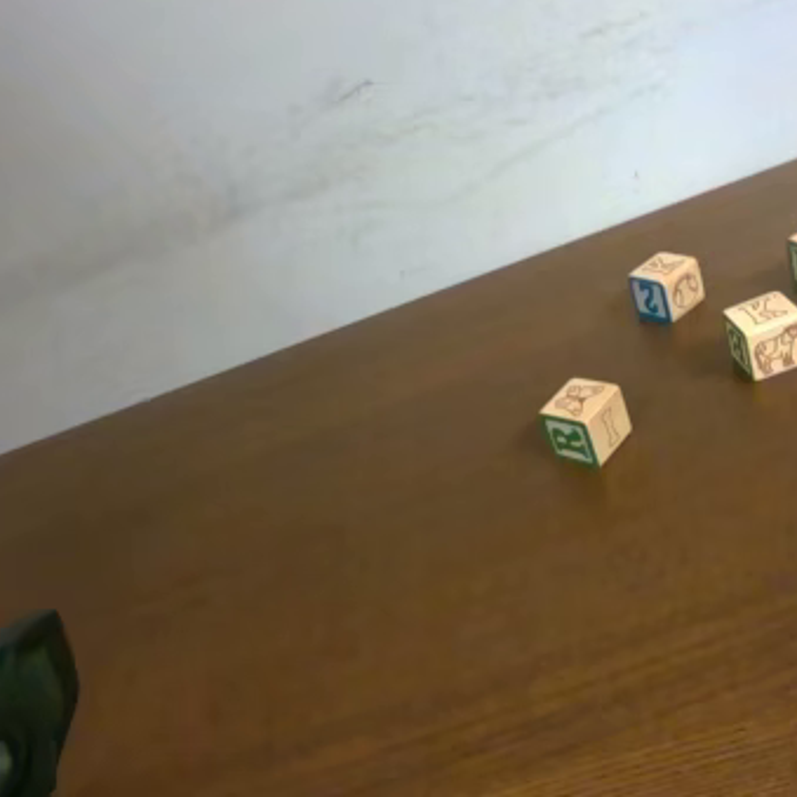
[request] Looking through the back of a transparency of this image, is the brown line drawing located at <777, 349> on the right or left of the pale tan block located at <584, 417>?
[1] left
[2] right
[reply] 1
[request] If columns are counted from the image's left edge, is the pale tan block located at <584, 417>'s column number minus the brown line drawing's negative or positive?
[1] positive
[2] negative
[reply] 2
